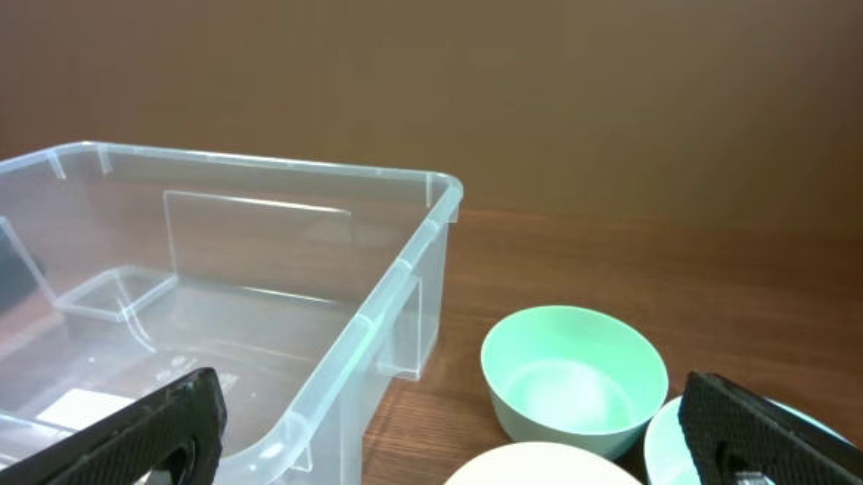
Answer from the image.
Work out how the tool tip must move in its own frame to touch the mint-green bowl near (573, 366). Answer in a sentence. The gripper should go 8.1 centimetres right, 18.3 centimetres down and 21.3 centimetres forward.
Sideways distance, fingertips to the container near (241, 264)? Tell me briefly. Close to 21.3 centimetres left.
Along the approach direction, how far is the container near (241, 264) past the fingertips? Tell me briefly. Approximately 31.8 centimetres.
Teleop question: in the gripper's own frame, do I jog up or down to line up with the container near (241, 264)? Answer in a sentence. In the gripper's own frame, pointing straight at the container near (241, 264) requires the gripper to move down.
